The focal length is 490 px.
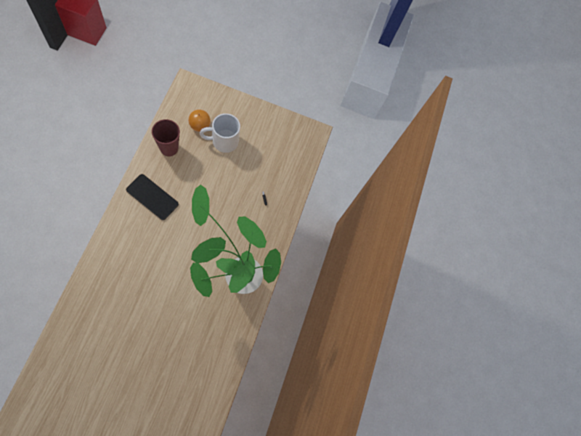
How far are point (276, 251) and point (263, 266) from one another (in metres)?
0.050

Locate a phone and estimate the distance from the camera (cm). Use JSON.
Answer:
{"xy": [152, 197], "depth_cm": 141.0}

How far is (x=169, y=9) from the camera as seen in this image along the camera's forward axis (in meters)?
2.590

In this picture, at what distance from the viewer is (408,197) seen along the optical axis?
3.699 feet

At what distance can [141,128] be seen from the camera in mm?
2353

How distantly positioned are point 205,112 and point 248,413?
1245 millimetres

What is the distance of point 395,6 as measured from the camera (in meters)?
2.188

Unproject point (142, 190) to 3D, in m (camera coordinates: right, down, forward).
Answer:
(-0.425, -0.078, 1.412)

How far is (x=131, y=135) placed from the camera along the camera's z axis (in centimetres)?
233.4

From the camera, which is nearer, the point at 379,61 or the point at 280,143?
the point at 280,143

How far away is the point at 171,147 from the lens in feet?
4.597

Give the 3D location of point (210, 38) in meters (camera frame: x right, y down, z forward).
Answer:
(-0.416, -0.936, 2.569)

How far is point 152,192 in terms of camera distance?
1.415 metres

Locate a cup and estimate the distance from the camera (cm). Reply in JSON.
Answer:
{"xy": [166, 135], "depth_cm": 145.4}

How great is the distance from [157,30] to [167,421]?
200.4cm

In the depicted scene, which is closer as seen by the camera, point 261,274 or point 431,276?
point 261,274

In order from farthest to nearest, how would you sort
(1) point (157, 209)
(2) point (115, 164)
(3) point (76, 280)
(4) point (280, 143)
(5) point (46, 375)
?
(2) point (115, 164) > (4) point (280, 143) > (1) point (157, 209) > (3) point (76, 280) > (5) point (46, 375)

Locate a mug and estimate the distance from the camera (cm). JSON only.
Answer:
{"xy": [225, 129], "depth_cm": 151.6}

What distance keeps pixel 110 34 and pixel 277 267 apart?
1.879 metres

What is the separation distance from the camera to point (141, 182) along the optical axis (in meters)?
1.420
